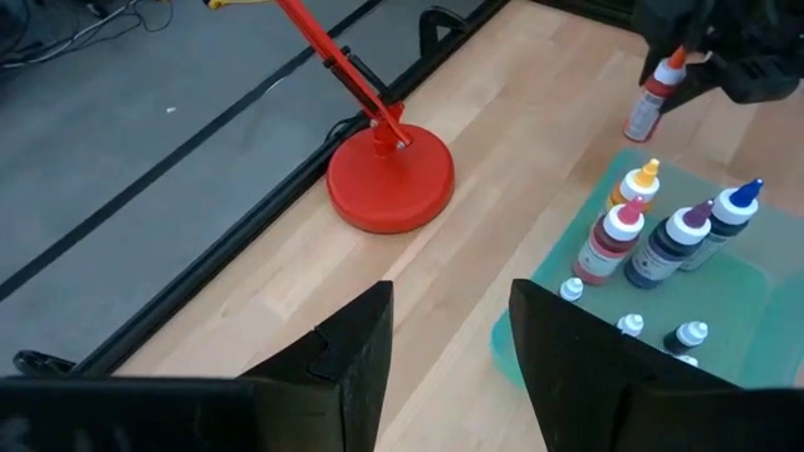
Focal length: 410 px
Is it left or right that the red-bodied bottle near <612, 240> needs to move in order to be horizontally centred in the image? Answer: Left
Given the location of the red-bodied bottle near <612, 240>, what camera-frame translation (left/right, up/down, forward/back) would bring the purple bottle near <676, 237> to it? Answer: Left: 4.7 cm, then down: 0.2 cm, then forward: 1.2 cm
